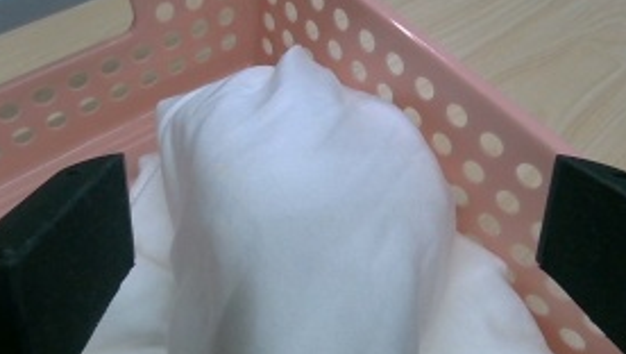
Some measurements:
The distance from the camera to the surface at (x=212, y=346) is 4.9 in.
From the lens, the surface at (x=237, y=182) is about 5.4 in away.
The distance from the camera to the surface at (x=552, y=289) is 6.9 in.
